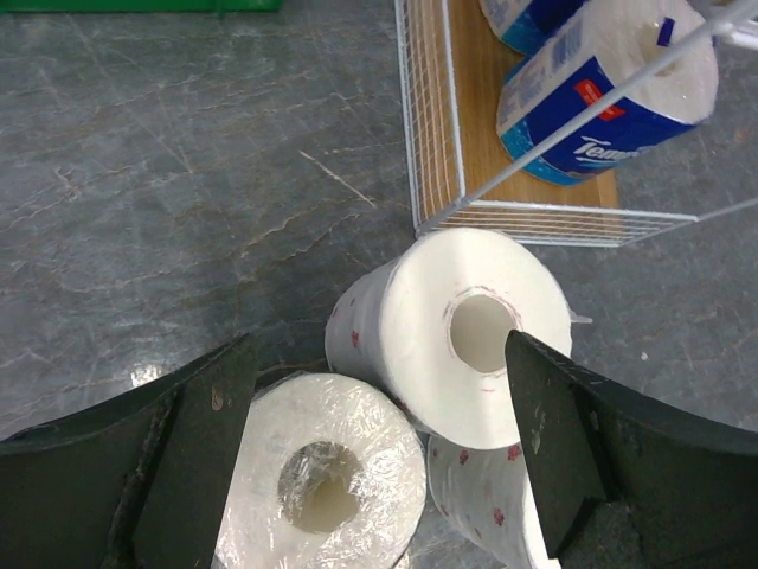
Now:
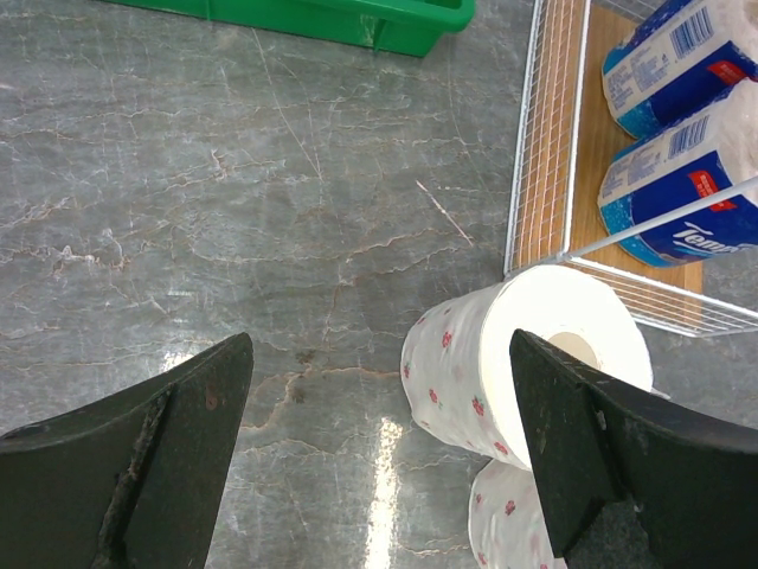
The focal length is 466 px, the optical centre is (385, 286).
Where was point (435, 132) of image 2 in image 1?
[309, 92]
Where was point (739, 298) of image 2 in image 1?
[655, 196]
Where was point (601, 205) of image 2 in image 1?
[500, 134]
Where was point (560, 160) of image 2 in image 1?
[442, 98]
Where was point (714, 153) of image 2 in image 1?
[593, 59]
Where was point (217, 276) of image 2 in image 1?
[99, 308]
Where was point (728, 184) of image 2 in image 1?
[611, 87]
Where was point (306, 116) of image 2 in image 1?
[157, 106]
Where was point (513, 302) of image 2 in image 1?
[407, 270]
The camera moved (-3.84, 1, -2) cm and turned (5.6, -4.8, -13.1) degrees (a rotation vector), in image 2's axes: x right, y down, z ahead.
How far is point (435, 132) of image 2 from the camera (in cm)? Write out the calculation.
Match in image 1: (309, 92)
Lens distortion: small
Corrected for the turn = (309, 92) rotated by (-5.6, 4.8, 13.1) degrees = (389, 137)
Parallax in x = 389 − 435 = -46 px
Pixels from centre = 389 − 385 = 4 px
Depth = (focal length × move right − pixels from centre × move ahead) ÷ parallax = (466 × (-3.84) − 4 × (-2)) ÷ (-46) = (-1789.44 − (-8)) ÷ (-46) = -1781.44 ÷ (-46) = 38.7 cm
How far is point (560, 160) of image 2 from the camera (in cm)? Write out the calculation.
Match in image 1: (442, 98)
Lens distortion: small
Corrected for the turn = (442, 98) rotated by (-5.6, 4.8, 13.1) degrees = (515, 168)
Parallax in x = 515 − 560 = -45 px
Pixels from centre = 515 − 385 = 130 px
Depth = (focal length × move right − pixels from centre × move ahead) ÷ parallax = (466 × (-3.84) − 130 × (-2)) ÷ (-45) = (-1789.44 − (-260)) ÷ (-45) = -1529.44 ÷ (-45) = 34.0 cm
